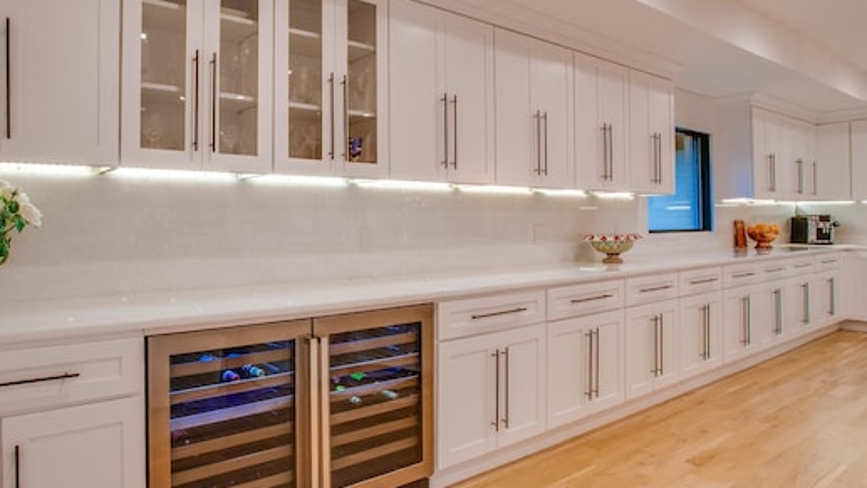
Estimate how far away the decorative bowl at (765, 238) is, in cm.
561.7
